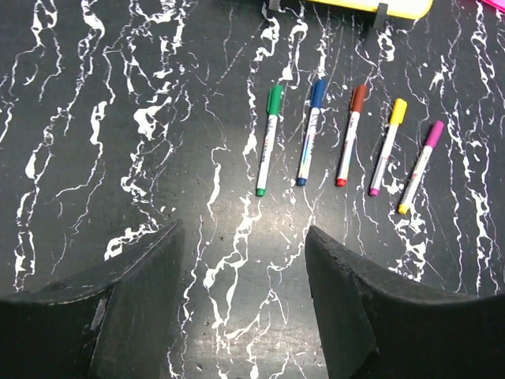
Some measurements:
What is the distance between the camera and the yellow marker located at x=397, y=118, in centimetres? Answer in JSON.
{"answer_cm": 40.3}
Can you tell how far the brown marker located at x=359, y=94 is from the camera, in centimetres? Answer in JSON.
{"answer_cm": 40.2}
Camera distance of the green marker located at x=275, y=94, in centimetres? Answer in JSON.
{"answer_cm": 38.1}
